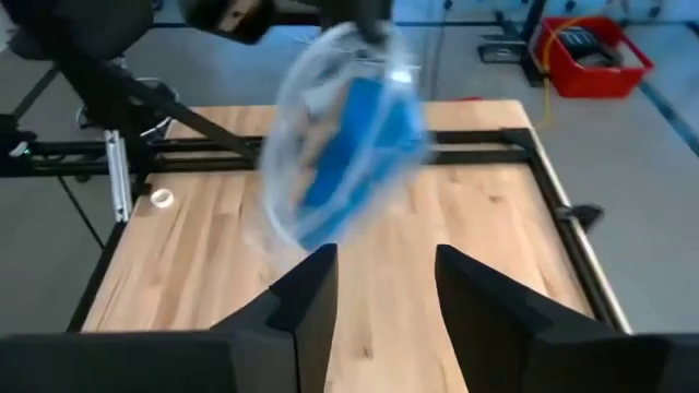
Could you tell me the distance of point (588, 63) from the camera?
2.116 meters

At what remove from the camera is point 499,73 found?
2.297m

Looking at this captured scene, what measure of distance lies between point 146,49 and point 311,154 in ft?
9.410

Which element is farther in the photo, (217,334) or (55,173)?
(55,173)

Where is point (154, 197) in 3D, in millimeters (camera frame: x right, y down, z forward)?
(-361, -3, 626)

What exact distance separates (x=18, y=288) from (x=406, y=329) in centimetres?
156.3

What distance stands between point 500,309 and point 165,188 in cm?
69.0

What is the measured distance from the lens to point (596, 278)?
51.9 cm

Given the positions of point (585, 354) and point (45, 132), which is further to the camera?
point (45, 132)

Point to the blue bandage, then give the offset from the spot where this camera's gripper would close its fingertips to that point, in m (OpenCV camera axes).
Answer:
[355, 142], offset (-0.011, -0.045, 0.057)

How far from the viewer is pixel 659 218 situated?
1.610 meters

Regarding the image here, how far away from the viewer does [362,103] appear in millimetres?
169

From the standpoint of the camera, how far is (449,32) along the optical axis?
2639mm

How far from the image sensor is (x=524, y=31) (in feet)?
7.772

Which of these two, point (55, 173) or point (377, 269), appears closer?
point (377, 269)

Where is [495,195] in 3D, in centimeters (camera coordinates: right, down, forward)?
(24.8, -0.5, 63.3)

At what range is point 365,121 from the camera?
16.6 cm

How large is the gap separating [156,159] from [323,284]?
0.684 m
